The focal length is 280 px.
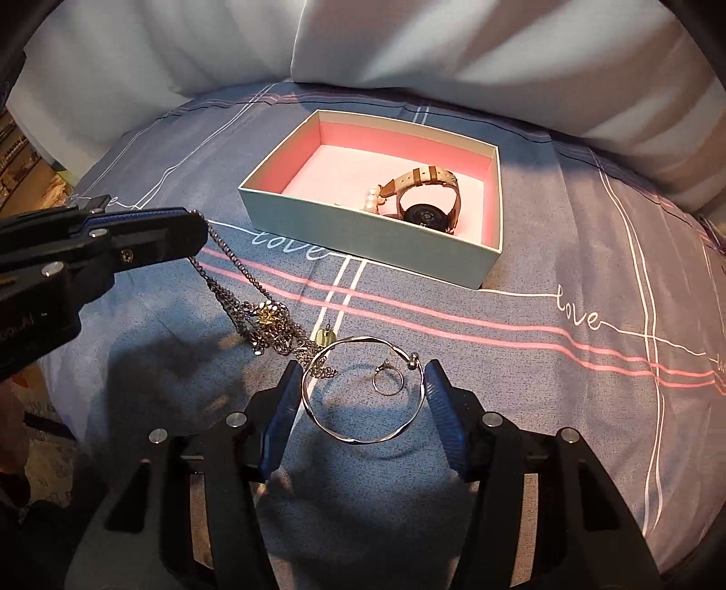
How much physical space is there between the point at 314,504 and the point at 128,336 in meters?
0.198

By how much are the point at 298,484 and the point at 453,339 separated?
0.453 ft

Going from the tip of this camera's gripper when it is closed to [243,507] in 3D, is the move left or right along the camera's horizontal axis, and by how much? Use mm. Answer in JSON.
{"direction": "left", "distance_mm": 28}

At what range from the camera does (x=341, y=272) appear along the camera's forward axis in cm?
21.7

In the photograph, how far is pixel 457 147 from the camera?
0.252m

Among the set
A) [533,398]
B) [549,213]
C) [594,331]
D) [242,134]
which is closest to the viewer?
[533,398]

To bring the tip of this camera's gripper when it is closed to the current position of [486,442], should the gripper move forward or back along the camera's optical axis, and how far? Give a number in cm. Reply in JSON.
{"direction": "back", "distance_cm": 6.1}

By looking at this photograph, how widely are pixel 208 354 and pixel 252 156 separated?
25.1 cm

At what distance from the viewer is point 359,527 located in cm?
11.7

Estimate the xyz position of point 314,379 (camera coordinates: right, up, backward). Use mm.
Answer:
(-30, -55, -172)

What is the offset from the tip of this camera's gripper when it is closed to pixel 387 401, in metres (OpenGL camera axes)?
(0.015, -0.031, -0.034)

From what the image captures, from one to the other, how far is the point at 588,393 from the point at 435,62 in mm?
383

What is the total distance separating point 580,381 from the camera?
0.502ft

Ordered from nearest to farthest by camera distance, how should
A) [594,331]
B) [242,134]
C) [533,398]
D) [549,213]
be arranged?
[533,398] → [594,331] → [549,213] → [242,134]

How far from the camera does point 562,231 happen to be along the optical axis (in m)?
0.226

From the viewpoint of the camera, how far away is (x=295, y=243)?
0.228 metres

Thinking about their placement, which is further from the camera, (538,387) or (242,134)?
(242,134)

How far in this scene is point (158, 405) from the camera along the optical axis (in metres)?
0.149

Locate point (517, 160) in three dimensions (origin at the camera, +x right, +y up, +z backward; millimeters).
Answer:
(202, 170, -289)

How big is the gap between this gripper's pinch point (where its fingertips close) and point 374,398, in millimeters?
46

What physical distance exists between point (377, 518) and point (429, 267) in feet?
0.572

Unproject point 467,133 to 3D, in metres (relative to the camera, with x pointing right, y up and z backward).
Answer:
(0.144, 0.218, -0.316)

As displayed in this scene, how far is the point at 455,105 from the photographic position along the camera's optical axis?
0.352m

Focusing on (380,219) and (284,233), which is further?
(284,233)

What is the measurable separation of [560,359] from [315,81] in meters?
0.529

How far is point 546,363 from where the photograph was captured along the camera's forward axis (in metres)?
0.157

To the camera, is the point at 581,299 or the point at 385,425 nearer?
the point at 385,425
